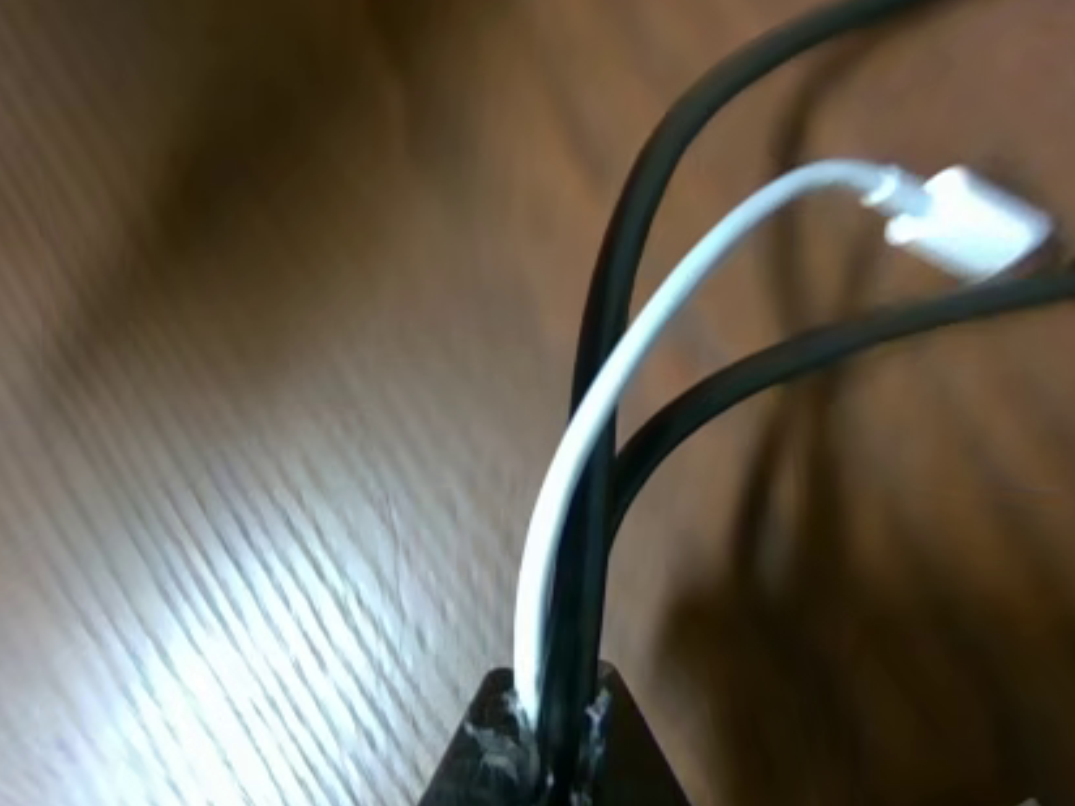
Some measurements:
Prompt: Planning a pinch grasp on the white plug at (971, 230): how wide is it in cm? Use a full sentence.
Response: A grasp on the white plug at (971, 230) requires a jaw opening of about 1.6 cm.

